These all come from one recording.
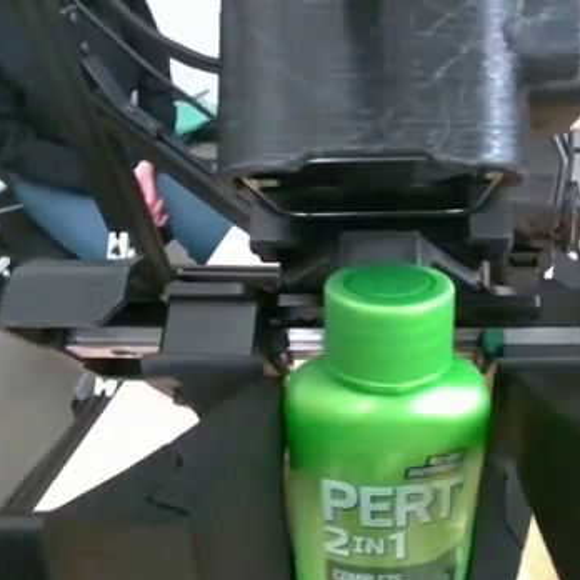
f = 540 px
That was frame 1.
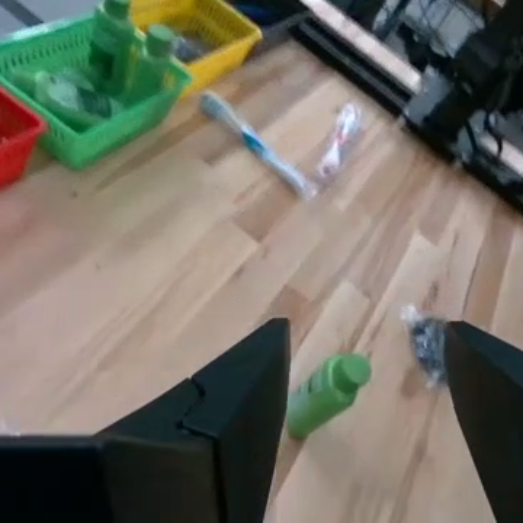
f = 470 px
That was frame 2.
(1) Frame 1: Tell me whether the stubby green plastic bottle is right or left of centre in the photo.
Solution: right
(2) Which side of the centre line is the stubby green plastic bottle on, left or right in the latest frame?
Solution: left
